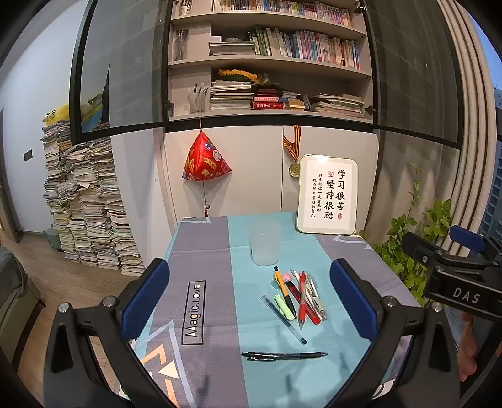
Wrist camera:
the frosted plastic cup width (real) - 66 millimeters.
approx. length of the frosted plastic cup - 107 millimeters.
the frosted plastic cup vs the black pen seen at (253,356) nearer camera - The black pen.
